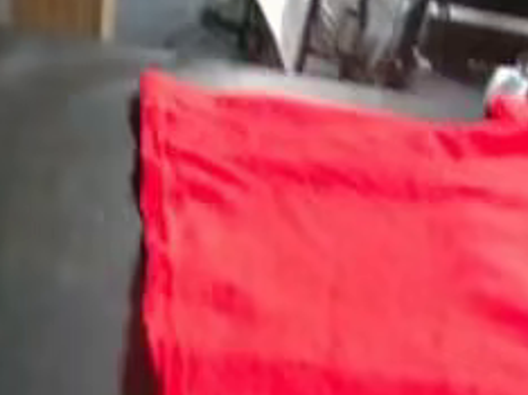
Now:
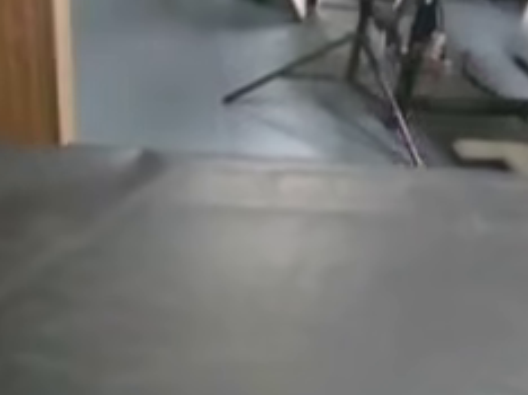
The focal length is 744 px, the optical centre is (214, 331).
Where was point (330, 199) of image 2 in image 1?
[295, 89]
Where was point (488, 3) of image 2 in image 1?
[456, 83]
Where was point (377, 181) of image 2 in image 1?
[326, 86]
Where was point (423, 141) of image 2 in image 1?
hidden
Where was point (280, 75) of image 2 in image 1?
hidden
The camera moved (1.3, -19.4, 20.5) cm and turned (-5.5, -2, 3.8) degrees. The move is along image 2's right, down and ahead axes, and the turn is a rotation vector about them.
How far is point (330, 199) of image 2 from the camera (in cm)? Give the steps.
Same point in image 1: (295, 89)
Lens distortion: small
Without the rotation = (295, 89) rotated by (5.5, 2, -3.8) degrees = (306, 0)
Disparity in y = 0 - 199 = -199 px
Pixels from centre = 0 - 331 = -331 px
Depth = (focal length * move down - pixels from centre * move ahead) / disparity = (744 * (-19.4) - (-331) * 20.5) / (-199) = (-14433.6 - (-6785.5)) / (-199) = -7648.1 / (-199) = 38.4 cm
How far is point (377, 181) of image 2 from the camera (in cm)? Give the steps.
Same point in image 1: (326, 86)
Lens distortion: small
Without the rotation = (326, 86) rotated by (5.5, 2, -3.8) degrees = (338, -6)
Disparity in y = -6 - 181 = -187 px
Pixels from centre = -6 - 331 = -337 px
Depth = (focal length * move down - pixels from centre * move ahead) / disparity = (744 * (-19.4) - (-337) * 20.5) / (-187) = (-14433.6 - (-6908.5)) / (-187) = -7525.1 / (-187) = 40.2 cm
